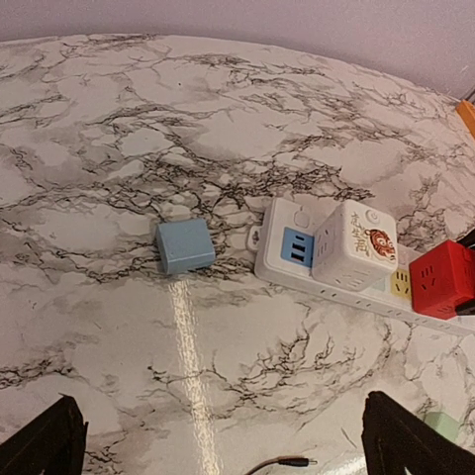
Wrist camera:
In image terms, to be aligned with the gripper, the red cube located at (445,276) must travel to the left.
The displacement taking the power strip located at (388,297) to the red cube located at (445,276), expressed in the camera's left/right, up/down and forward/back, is 4.7 centimetres to the right, 2.2 centimetres up and 3.4 centimetres back.
